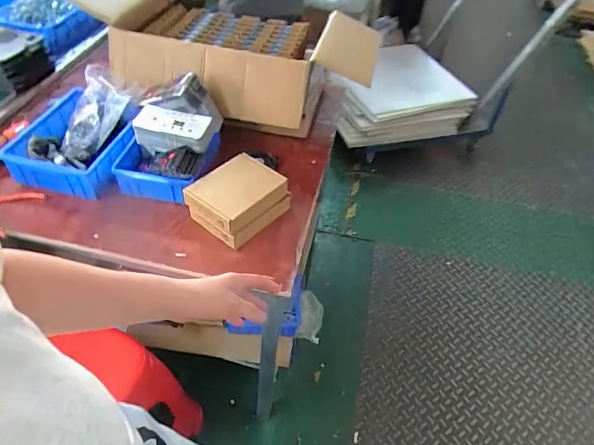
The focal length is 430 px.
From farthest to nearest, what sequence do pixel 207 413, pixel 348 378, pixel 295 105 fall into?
1. pixel 348 378
2. pixel 207 413
3. pixel 295 105

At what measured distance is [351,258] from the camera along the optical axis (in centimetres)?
175.5

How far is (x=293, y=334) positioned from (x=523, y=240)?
1.235 m

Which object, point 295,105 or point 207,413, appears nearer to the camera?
point 295,105

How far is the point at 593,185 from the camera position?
76.90 inches

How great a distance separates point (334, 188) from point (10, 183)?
54.71 inches

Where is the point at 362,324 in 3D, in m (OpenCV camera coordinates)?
(0.236, 0.371, 1.559)

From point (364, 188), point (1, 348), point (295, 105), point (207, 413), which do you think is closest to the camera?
point (1, 348)

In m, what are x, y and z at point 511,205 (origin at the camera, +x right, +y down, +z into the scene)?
(0.973, -0.076, 1.955)

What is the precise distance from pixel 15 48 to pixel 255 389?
110.6 centimetres

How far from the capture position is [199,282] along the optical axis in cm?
48.5

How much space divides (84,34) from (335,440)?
4.429 ft

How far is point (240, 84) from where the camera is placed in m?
1.087

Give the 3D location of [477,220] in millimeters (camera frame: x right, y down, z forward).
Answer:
(836, -12, 1990)

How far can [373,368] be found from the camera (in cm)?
143.1

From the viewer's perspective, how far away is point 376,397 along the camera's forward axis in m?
1.362

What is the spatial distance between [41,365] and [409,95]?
6.425ft

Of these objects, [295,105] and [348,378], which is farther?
[348,378]

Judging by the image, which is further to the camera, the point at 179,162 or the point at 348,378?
the point at 348,378

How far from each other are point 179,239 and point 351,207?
3.650ft

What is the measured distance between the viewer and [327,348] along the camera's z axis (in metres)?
1.491

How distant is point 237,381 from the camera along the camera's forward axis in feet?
3.971

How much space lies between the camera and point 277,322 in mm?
1185
